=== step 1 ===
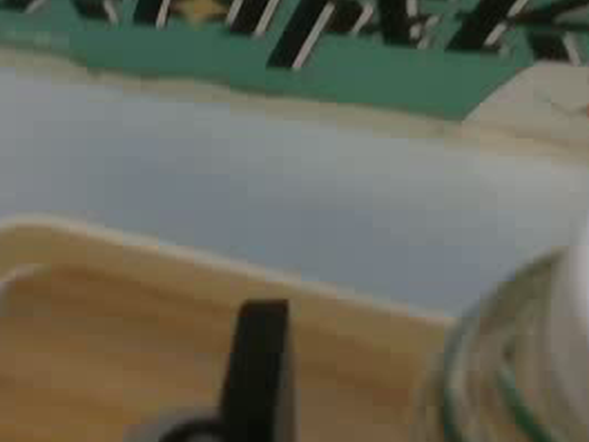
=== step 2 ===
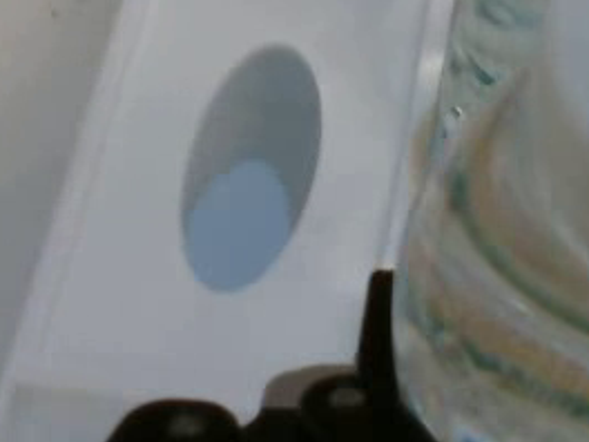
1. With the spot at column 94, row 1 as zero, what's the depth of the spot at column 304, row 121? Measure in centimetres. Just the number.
-10.8
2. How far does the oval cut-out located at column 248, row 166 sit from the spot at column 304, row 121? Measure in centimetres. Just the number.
5.9
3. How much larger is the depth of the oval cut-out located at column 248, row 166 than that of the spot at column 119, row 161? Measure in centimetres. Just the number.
8.2
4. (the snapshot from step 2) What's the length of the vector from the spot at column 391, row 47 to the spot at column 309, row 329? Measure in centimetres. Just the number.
9.8
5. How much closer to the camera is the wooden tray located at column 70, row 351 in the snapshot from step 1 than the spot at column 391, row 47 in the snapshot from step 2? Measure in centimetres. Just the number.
9.0
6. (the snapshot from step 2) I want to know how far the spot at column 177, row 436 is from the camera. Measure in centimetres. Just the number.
13.1
